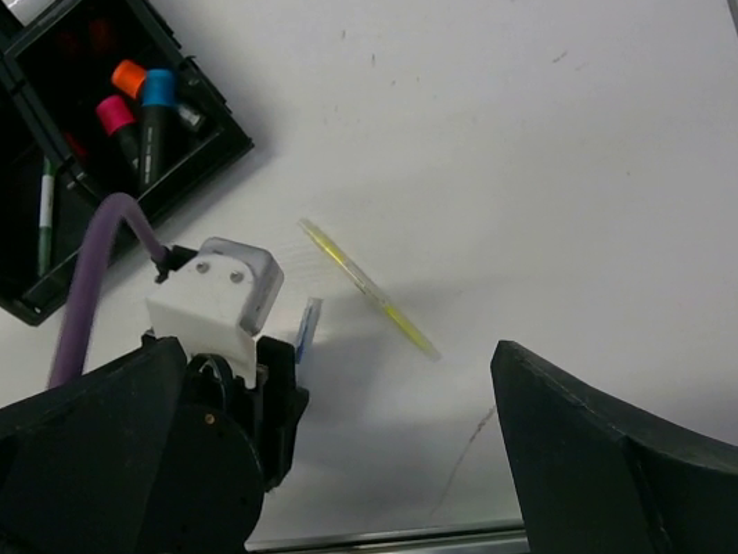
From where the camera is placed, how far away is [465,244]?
413mm

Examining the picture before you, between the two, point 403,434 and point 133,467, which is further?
point 403,434

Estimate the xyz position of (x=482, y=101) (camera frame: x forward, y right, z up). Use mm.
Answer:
(429, 89, 137)

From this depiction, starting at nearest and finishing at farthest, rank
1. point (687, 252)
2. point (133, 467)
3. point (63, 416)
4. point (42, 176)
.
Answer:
point (63, 416)
point (133, 467)
point (687, 252)
point (42, 176)

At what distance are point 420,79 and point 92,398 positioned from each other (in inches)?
15.75

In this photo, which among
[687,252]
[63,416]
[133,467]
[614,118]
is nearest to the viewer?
[63,416]

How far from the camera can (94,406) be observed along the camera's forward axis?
10.0 centimetres

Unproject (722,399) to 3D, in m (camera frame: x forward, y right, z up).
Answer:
(0.362, 0.235, -0.082)

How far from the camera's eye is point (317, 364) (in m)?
0.42

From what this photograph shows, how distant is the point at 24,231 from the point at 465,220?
1.302 feet

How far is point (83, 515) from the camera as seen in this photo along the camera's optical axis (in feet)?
0.31

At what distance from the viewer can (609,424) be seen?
3.44 inches

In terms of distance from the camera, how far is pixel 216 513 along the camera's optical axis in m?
0.20

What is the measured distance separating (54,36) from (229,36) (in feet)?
0.47

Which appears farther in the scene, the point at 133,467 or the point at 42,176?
the point at 42,176

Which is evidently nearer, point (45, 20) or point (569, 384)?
point (569, 384)

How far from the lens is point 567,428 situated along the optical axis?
0.10 meters

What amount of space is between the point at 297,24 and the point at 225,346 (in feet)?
1.08

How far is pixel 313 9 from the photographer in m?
0.47

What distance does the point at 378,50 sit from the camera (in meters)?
0.46

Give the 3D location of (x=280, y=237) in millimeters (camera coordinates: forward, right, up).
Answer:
(442, -72, 32)

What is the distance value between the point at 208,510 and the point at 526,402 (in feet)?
0.43

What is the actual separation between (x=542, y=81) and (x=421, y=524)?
0.34 m
